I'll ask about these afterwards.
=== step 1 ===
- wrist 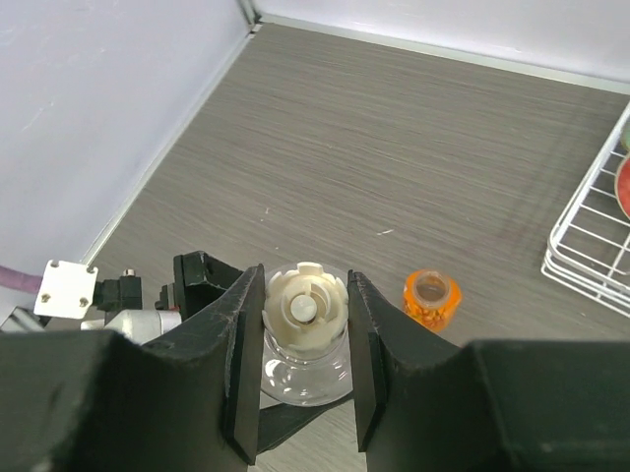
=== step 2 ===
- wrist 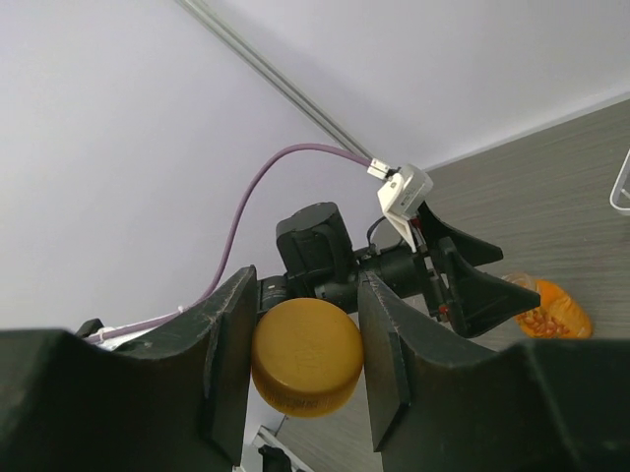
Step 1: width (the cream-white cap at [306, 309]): 3.1cm
